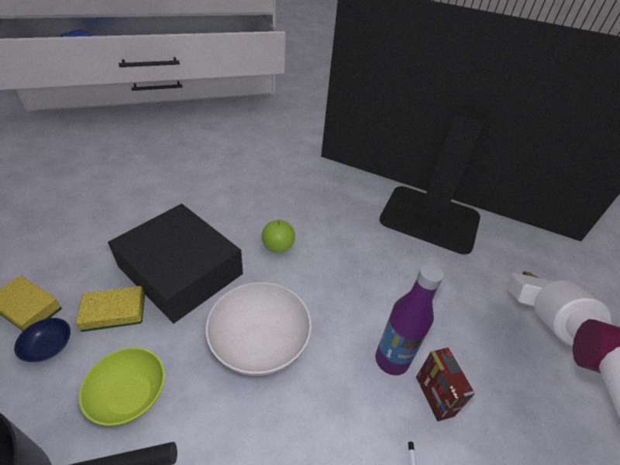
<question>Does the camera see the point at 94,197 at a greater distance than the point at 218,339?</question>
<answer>yes</answer>
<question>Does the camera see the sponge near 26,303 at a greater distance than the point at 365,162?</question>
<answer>no</answer>
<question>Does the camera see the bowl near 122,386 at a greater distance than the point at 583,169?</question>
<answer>no</answer>
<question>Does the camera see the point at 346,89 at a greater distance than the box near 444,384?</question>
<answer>yes</answer>
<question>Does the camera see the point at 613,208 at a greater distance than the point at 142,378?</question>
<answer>yes</answer>
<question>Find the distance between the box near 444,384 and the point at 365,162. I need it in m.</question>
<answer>0.53 m</answer>
